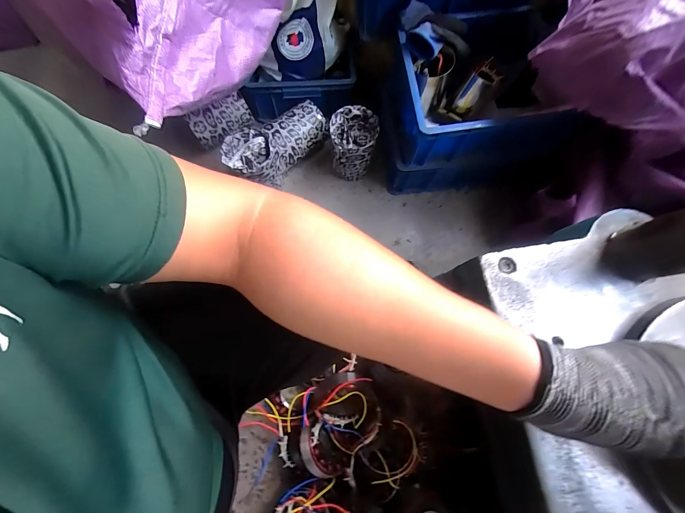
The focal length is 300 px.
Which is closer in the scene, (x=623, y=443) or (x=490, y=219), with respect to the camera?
(x=623, y=443)

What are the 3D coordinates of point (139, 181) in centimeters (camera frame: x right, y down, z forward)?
(-13.0, -4.8, 19.2)

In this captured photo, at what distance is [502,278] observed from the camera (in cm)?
36.6

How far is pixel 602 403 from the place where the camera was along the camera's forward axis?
0.591ft

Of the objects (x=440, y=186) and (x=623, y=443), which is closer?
(x=623, y=443)

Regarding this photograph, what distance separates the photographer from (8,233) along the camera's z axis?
0.158 metres

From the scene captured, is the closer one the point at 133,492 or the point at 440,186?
the point at 133,492

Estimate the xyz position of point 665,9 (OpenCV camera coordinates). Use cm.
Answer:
(43.1, -33.0, 40.1)

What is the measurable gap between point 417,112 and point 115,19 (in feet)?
1.593

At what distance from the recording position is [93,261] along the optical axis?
18.8cm

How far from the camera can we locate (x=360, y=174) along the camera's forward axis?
2.749 ft

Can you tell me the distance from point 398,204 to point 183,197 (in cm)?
70.5

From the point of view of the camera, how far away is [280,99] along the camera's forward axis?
813 mm

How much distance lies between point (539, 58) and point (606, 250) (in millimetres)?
363

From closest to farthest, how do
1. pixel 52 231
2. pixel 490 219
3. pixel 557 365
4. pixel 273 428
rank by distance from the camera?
pixel 52 231 → pixel 557 365 → pixel 273 428 → pixel 490 219

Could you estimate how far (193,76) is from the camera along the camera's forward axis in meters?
0.431

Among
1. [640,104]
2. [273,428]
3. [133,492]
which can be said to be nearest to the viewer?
[133,492]

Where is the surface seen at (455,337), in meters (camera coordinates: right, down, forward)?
(0.080, 0.057, 0.213)

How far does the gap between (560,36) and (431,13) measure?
0.272m

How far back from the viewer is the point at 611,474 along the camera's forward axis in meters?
0.318

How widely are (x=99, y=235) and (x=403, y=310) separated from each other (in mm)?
205

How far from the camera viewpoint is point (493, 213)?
83.3 cm

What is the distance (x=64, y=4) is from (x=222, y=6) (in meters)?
0.202
